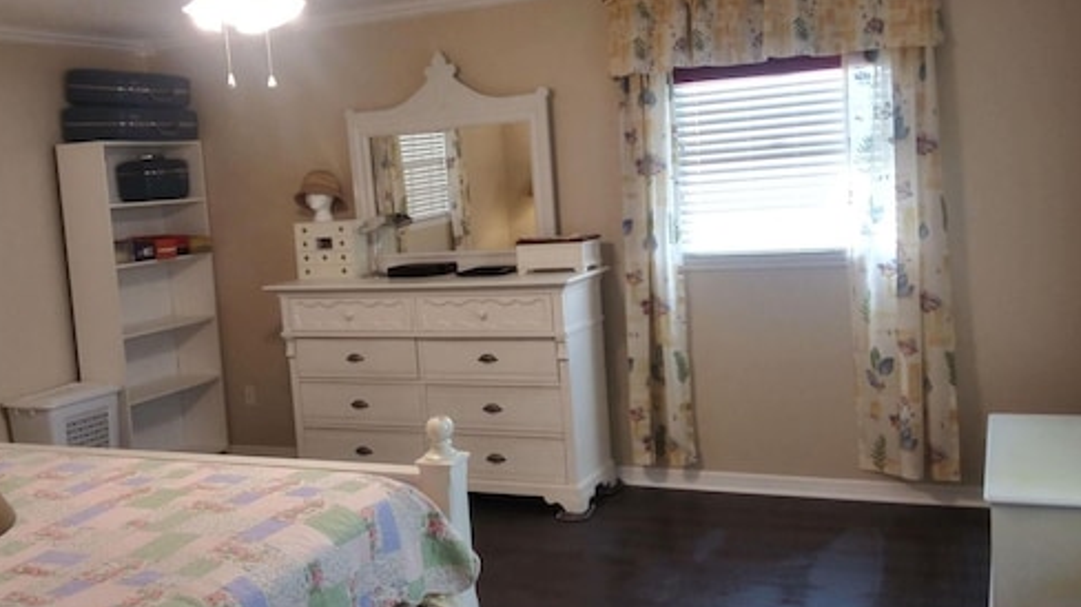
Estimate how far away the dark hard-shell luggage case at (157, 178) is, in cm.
548.4
